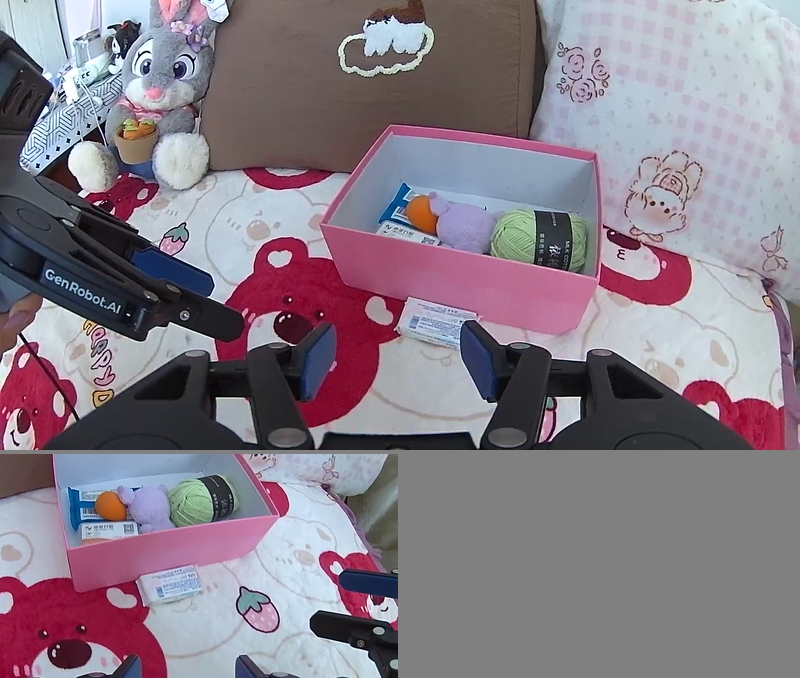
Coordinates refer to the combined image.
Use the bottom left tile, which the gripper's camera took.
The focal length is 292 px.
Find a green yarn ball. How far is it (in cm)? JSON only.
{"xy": [195, 503], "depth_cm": 41.6}
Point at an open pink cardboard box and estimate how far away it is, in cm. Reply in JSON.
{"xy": [171, 548], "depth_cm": 36.3}
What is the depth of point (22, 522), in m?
0.397
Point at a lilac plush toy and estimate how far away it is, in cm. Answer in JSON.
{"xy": [150, 509], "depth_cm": 40.4}
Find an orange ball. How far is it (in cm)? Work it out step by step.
Location: (110, 506)
Endpoints: (94, 506), (126, 506)
Size in the image = 126 − 94 = 32 px
Physical size ≈ 4.6 cm
Distance from the camera = focal length × physical size / size in the image = 292 × 4.6 / 32 = 42.0 cm
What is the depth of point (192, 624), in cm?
40.3
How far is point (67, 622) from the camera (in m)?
0.354
